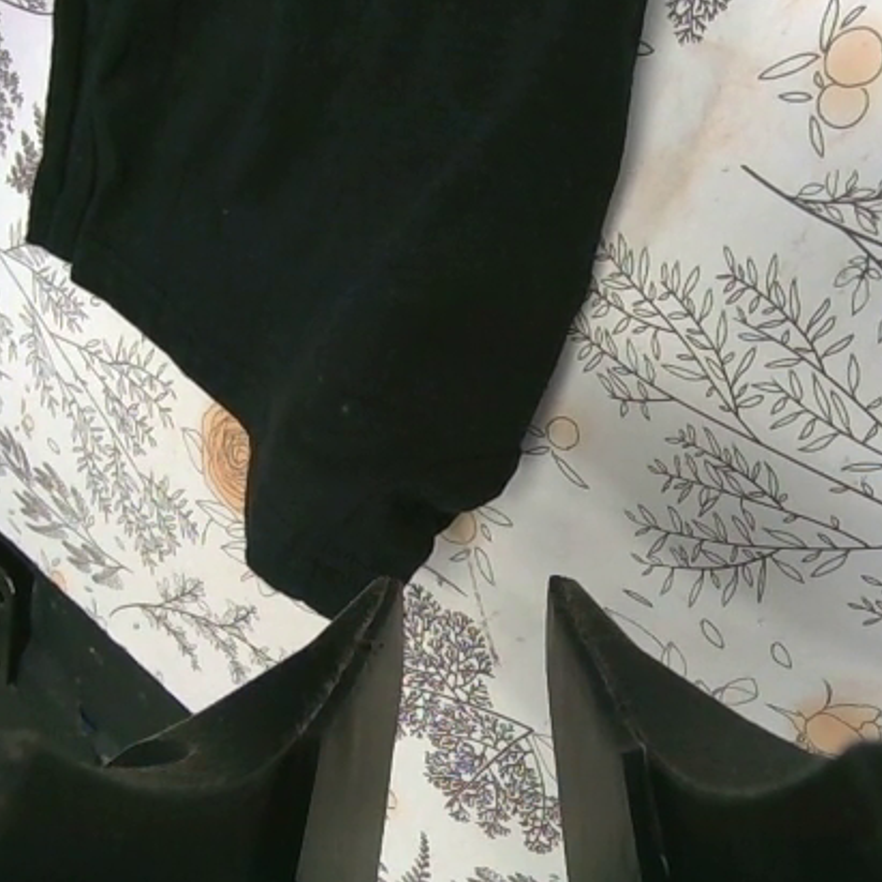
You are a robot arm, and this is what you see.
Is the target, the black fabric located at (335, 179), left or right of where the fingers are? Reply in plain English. The black fabric located at (335, 179)? left.
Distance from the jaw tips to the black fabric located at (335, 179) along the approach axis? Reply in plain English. Around 11.3 cm to go.
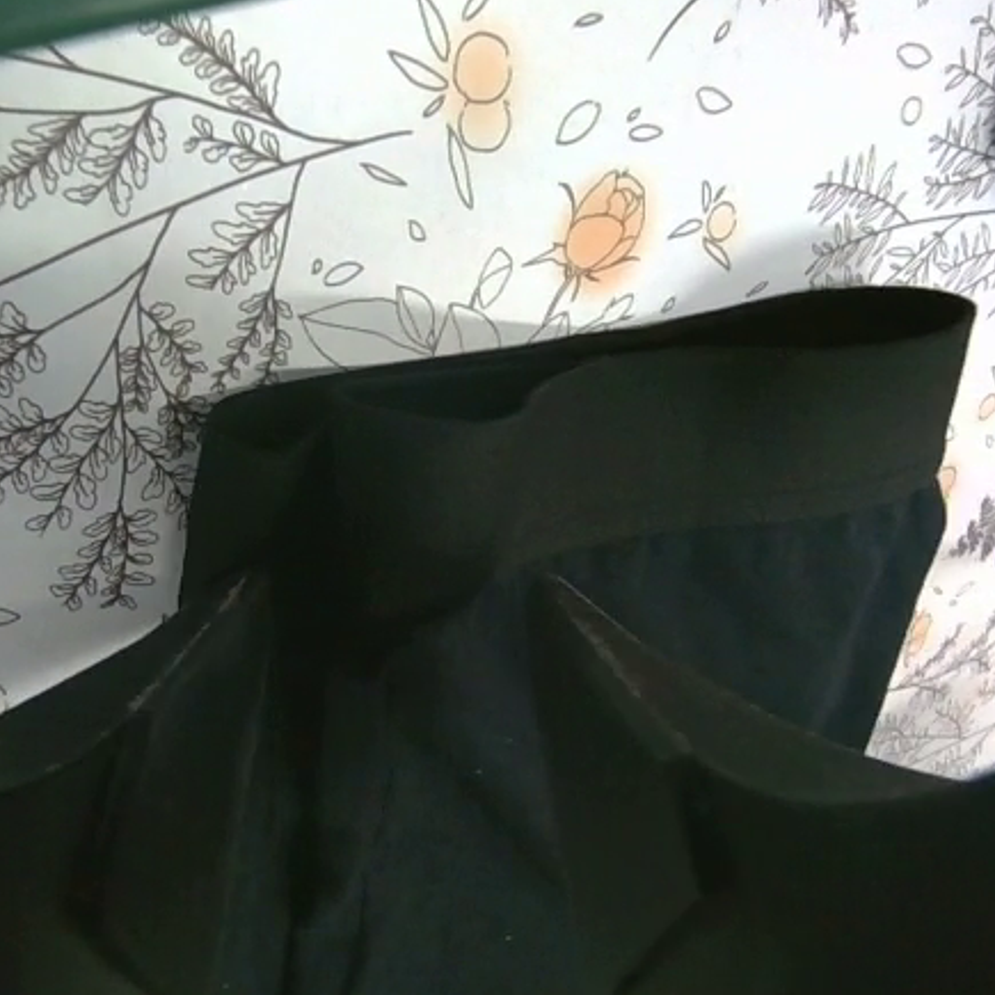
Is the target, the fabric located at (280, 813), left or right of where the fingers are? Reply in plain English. The fabric located at (280, 813)? left.
